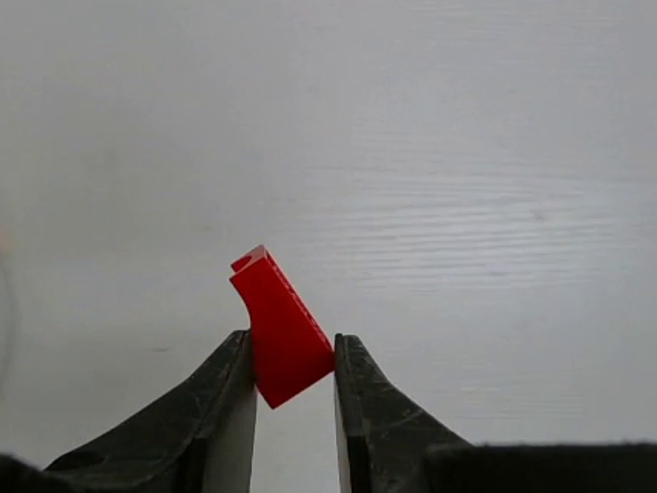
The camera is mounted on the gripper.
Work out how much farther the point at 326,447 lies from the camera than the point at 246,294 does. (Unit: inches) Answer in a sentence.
The additional distance from the camera to the point at 326,447, beyond the point at 246,294, is 5.8 inches.
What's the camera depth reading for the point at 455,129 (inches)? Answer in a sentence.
The distance between the lens and the point at 455,129 is 12.5 inches.
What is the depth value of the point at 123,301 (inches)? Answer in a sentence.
The z-distance from the camera to the point at 123,301 is 11.6 inches.
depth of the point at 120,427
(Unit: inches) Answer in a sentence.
The z-distance from the camera to the point at 120,427 is 3.5 inches.
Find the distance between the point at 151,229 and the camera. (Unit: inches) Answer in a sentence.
From the look of it, the point at 151,229 is 11.8 inches from the camera.
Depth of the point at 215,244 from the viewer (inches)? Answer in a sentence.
Relative to the camera, the point at 215,244 sits at a depth of 11.9 inches.
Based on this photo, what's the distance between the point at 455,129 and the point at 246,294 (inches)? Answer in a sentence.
The actual distance between the point at 455,129 and the point at 246,294 is close to 8.0 inches.
